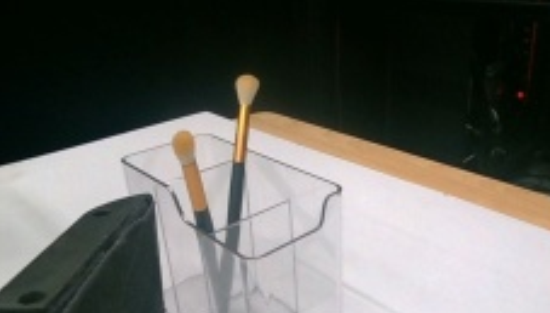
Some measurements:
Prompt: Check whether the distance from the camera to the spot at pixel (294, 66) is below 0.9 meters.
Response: No

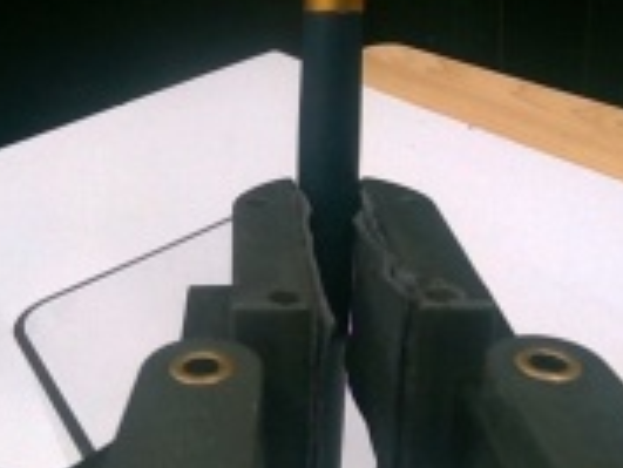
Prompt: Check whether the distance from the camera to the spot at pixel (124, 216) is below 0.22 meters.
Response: No

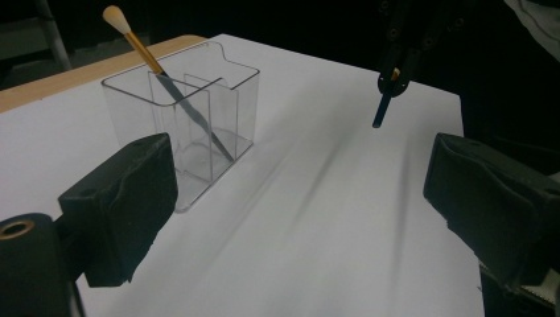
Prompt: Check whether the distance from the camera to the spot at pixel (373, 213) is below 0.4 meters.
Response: Yes

